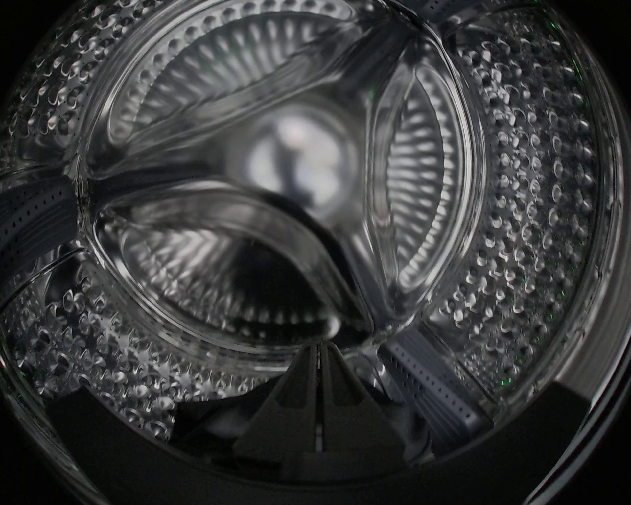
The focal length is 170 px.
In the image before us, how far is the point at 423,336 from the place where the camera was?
200 millimetres

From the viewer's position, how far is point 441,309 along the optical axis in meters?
0.211

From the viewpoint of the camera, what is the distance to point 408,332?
8.29 inches

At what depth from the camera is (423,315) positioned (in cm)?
22.9

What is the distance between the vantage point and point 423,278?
8.62 inches

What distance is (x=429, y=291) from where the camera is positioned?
22.6cm

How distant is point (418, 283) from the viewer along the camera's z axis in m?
0.221

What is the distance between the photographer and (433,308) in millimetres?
221
